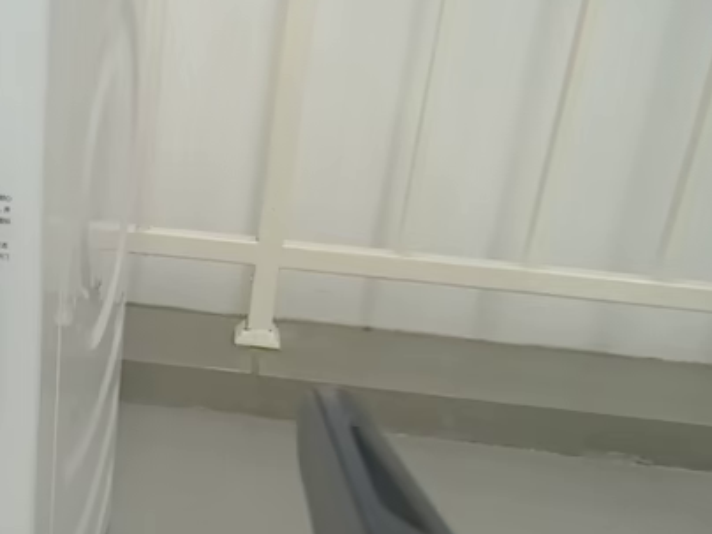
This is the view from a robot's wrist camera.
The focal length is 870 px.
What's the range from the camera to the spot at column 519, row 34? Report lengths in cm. Somewhere near 144.5 centimeters.
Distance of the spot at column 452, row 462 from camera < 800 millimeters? no
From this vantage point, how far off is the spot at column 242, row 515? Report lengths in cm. I'd say 106.8 centimeters.
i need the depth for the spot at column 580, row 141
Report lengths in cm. It's about 149.5 centimeters away.
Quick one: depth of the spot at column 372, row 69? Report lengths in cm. Around 143.6 centimeters.
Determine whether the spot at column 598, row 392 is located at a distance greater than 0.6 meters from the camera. yes
